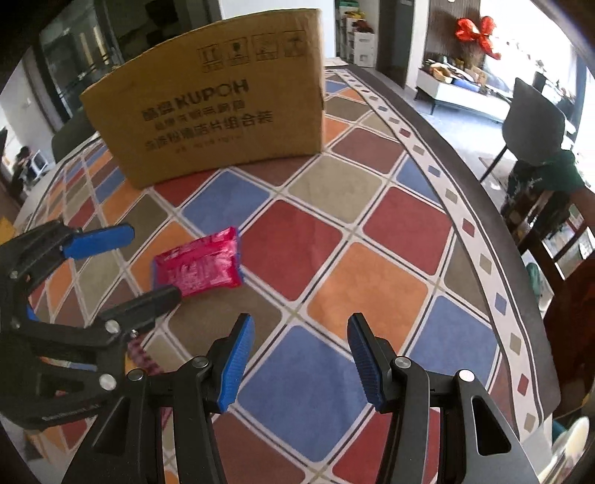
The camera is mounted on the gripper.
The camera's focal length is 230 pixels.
est. distance the red packet located at (199,266) to the box located at (223,101) (cm): 13.6
true distance pixel (142,327) to pixel (168,357) (cm): 6.3
the box located at (223,101) distance from lens (cm): 15.0
the red packet located at (199,266) depth estimate (cm): 14.8
closer to camera (pixel (142,327) vs pixel (168,357)): pixel (142,327)
pixel (480,264) camera range (cm): 15.0
depth of pixel (408,296) (cm): 14.5
nearer the camera, pixel (322,315) or pixel (356,242): pixel (322,315)
